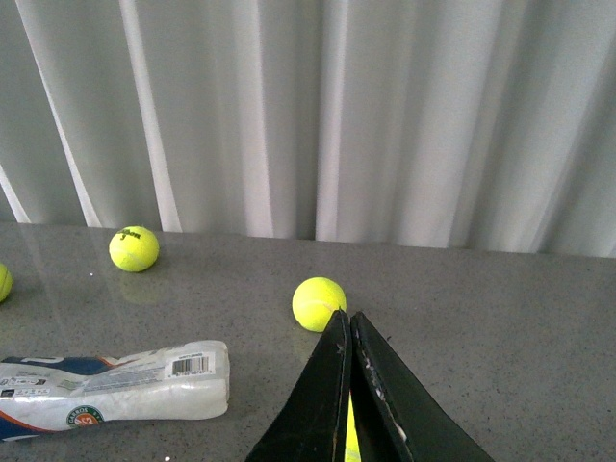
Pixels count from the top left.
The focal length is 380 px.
What's the distance between the surface at <50, 63> and the surface at <92, 324>? Measure in inches. Just the number.
=> 14.8
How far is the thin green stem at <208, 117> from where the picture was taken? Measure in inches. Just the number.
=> Not visible
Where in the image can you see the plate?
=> Not in frame
So how far away from us is the table at <500, 319> in this picture? Measure in inches. Just the number.
=> 20.5
Between the surface at <342, 365> and the ball at <318, 303>, what's the distance? Measure in inches. Just the number.
=> 15.2
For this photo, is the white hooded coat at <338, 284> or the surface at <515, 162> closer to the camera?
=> No white hooded coat visible
Find the tennis can and give the pixel.
=> <107, 390>
please estimate depth for the surface at <33, 304>
Measure in inches. Just the number.
=> 20.7
